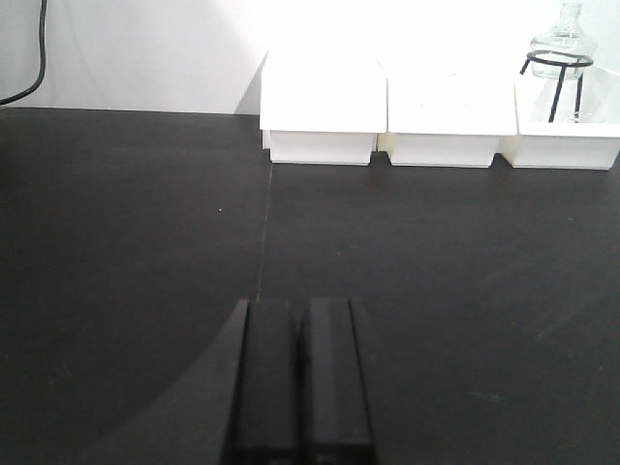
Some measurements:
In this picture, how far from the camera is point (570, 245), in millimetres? 461 millimetres
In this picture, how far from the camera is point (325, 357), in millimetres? 89 millimetres
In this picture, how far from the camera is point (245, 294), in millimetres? 379 millimetres
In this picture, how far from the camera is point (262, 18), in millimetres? 723 millimetres
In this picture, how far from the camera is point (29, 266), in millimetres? 404 millimetres
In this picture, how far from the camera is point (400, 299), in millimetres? 380 millimetres
